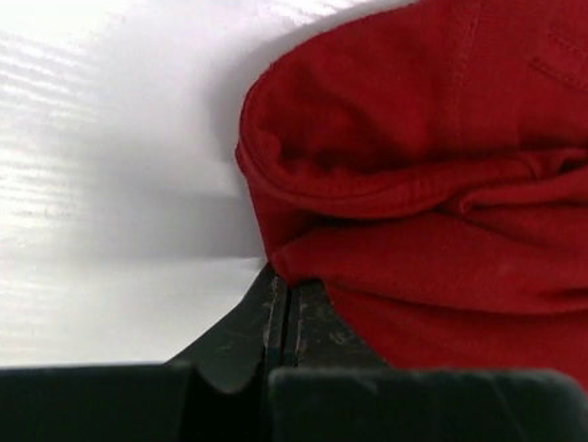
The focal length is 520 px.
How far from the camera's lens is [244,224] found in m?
0.15

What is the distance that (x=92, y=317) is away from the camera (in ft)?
0.50

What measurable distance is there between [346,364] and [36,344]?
4.40 inches

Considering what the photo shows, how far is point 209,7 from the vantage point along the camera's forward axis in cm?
12.2

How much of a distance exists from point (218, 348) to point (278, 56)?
76 millimetres

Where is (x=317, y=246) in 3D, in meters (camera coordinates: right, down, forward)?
(0.006, 0.007, 0.136)

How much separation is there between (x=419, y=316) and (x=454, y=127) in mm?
57

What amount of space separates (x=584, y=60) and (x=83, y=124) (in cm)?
13.1

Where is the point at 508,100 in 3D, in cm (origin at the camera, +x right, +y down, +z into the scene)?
(5.7, -3.2, 13.6)

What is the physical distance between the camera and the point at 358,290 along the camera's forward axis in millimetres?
147

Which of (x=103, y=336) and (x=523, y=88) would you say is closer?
(x=523, y=88)

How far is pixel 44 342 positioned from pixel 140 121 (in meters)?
0.07

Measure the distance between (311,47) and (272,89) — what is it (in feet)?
0.05

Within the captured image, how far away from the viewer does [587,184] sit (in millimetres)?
149

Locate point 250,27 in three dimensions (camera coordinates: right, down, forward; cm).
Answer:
(-1.0, -4.7, 12.6)

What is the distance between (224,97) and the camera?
13.2cm

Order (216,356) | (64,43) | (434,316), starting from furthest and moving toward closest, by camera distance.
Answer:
(434,316) → (64,43) → (216,356)

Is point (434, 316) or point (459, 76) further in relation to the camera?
point (434, 316)

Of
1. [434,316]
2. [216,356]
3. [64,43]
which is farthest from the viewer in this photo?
[434,316]

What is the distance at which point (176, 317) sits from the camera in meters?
0.16

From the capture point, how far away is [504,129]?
14.0 centimetres

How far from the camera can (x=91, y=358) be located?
0.16 m

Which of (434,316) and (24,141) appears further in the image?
(434,316)
